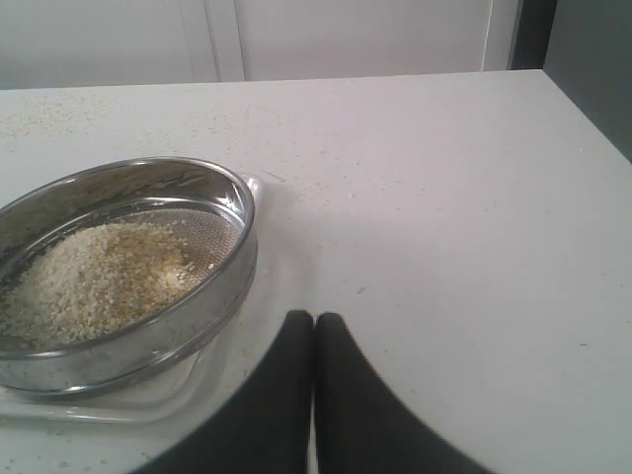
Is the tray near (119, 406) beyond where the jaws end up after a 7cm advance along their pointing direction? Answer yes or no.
yes
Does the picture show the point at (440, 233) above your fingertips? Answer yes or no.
yes
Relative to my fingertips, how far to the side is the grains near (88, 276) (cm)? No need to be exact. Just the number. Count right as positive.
-17
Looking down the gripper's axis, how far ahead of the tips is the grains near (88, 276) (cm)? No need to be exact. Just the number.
23
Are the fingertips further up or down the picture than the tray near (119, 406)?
up
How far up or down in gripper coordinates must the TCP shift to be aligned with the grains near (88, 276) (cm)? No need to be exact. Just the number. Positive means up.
-10
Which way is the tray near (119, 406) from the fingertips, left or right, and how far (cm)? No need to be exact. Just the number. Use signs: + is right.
-12
